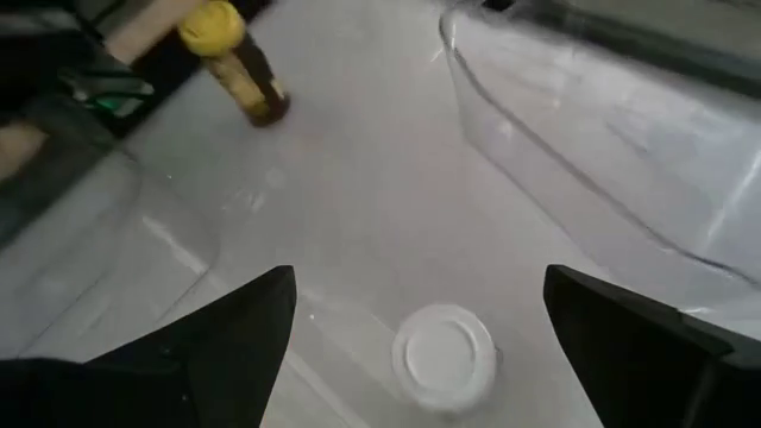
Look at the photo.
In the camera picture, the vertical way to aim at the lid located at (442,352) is down.
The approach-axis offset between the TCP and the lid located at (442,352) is 4 centimetres.
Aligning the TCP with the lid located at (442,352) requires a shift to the right.
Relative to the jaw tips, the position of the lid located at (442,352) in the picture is lower.
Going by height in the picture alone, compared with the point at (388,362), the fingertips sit higher.
